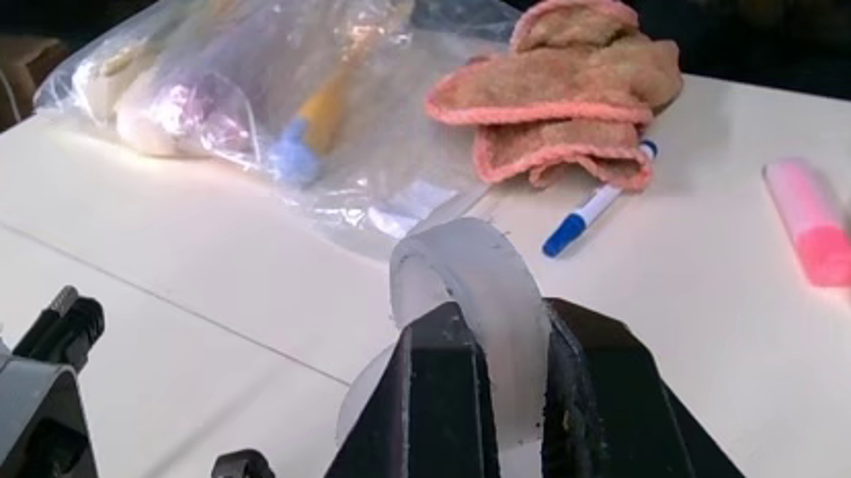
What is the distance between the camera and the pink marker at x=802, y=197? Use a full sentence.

The camera depth at the pink marker at x=802, y=197 is 46.4 cm.

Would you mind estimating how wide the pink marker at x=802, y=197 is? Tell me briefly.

Width-wise, the pink marker at x=802, y=197 comes in at 2.8 cm.

